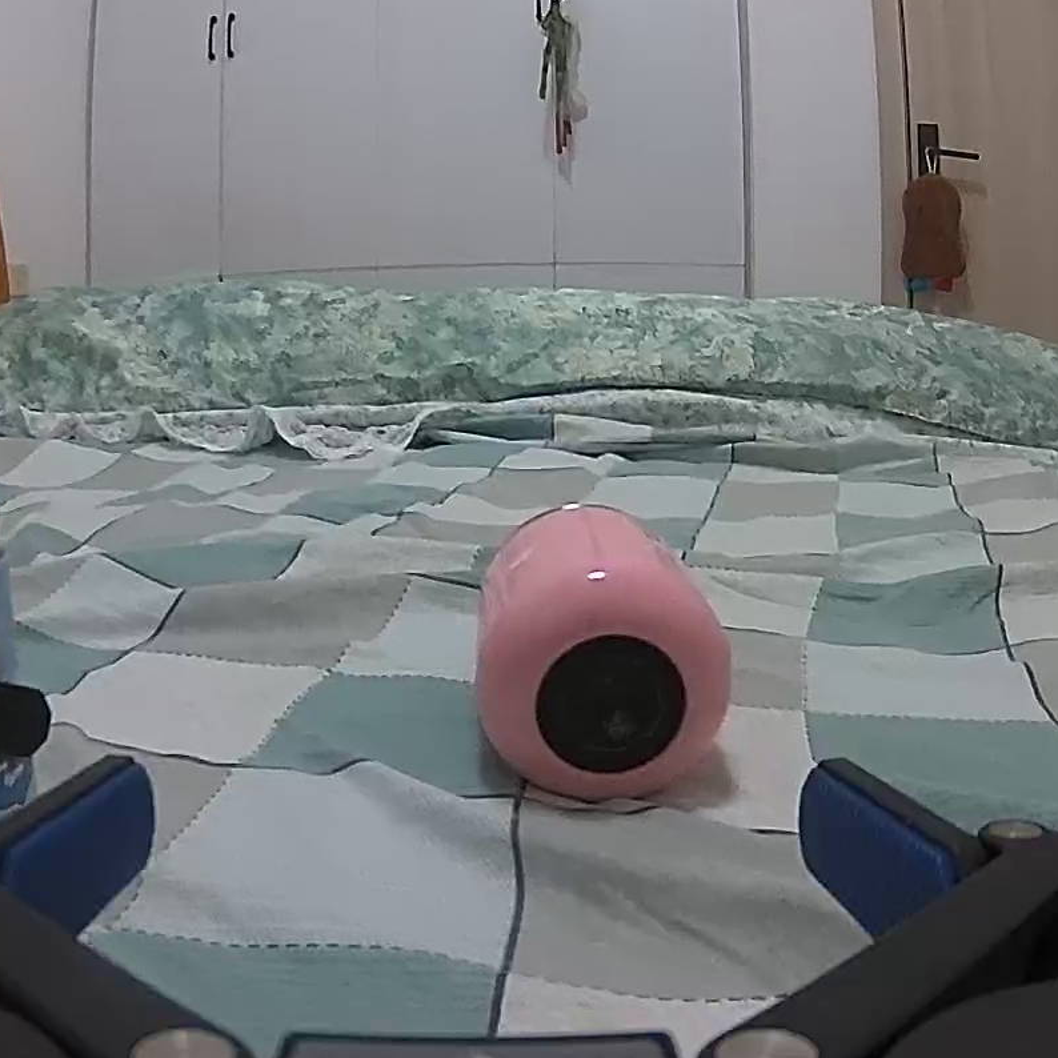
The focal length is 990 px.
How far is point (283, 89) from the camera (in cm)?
227.7
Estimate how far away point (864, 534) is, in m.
0.647
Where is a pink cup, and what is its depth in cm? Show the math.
Position in the image: (598, 642)
Endpoints: (479, 644), (730, 662)
Apparent size = sqrt((730 - 479)**2 + (662 - 644)**2) = 252 px
Actual size ~ 7.9 cm
Depth = focal length * actual size / apparent size = 990 * 7.9 / 252 = 31.0 cm
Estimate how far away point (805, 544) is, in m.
0.638
